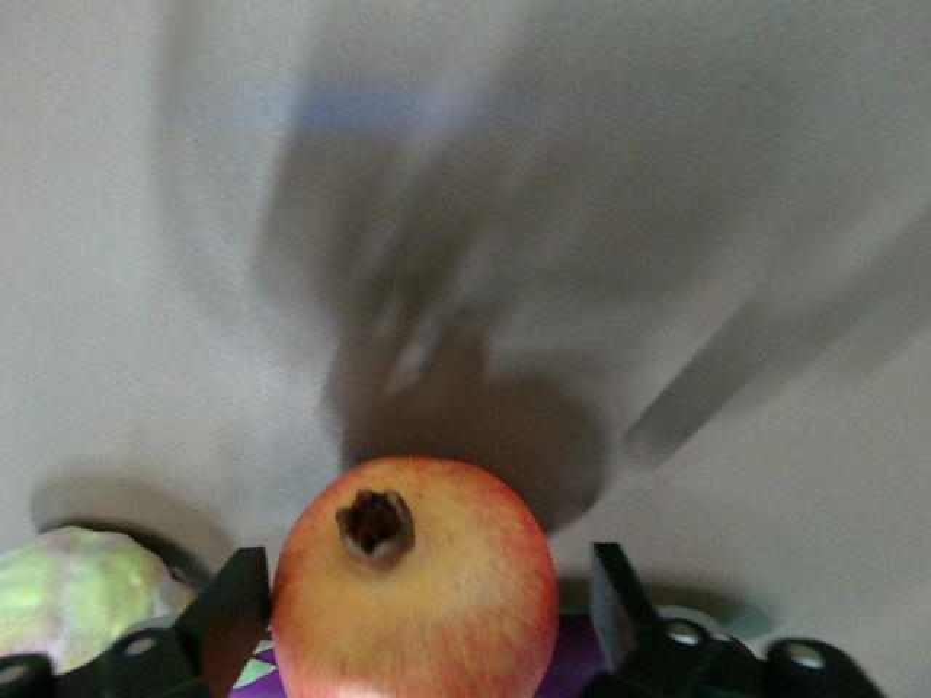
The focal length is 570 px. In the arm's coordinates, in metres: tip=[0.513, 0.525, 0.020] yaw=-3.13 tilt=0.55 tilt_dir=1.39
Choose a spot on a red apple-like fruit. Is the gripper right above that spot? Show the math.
Red apple-like fruit: at (415, 582)
Where the gripper would land: (441, 498)
Error right in the image ~ 0.001 m
Error up in the image ~ 0.029 m (measured parallel to the ground, though from here the point appears below the landing spot)
Image right, in the arm's axes = (cos(yaw), sin(yaw)) = (cos(-3.13), sin(-3.13)) = (-1.000, -0.012)
Image up, in the arm's axes = (-sin(yaw), cos(yaw)) = (0.012, -1.000)
Move = error right * image right + error up * image up = 0.001 * (-1.000, -0.012) + 0.029 * (0.012, -1.000) = (-0.001, -0.029) m
Goal = tip + move = (0.513, 0.525) + (-0.001, -0.029) = (0.512, 0.496) m
Length of the move = sqrt((-0.001)**2 + (-0.029)**2) = 0.029 m
Lined up (within 0.02 m)? 0.029 >= 0.02, so no
